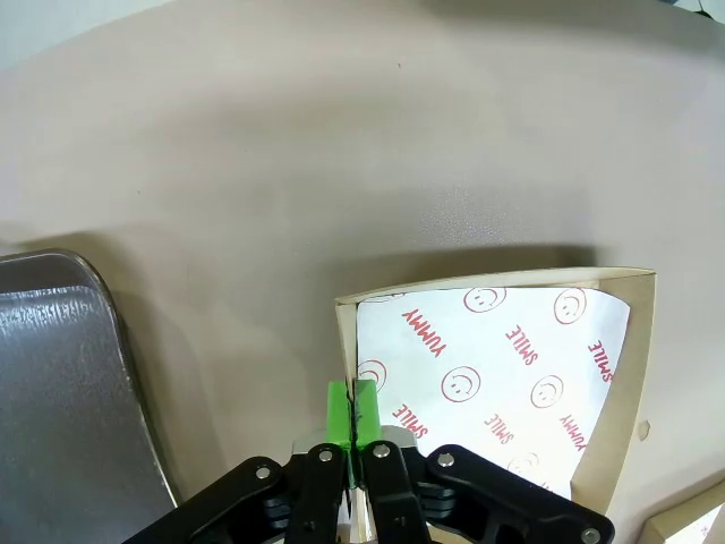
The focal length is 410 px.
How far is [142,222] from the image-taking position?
162 mm

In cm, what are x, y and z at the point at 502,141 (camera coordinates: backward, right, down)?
(-15.8, 5.9, -5.7)

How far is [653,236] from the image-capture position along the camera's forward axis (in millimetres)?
167

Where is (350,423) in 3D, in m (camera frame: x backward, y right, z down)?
(-0.120, -0.003, 0.044)

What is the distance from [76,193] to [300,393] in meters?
0.143

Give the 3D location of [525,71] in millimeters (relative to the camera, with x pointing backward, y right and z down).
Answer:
(-152, 70, -89)

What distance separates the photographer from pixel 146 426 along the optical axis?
0.571 feet

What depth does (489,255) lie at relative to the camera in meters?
0.168

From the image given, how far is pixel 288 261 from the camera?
167mm

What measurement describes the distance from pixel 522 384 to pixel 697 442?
0.166 m

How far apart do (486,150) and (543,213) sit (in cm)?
3.7

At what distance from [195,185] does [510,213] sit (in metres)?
0.133

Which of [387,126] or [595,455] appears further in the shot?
[595,455]

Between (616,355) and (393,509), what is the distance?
0.487 feet

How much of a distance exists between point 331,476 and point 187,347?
0.111 meters

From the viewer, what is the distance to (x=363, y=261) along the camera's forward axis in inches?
6.58

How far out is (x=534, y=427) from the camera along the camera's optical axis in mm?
185

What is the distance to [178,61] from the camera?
0.488 ft

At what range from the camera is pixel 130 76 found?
0.488 ft
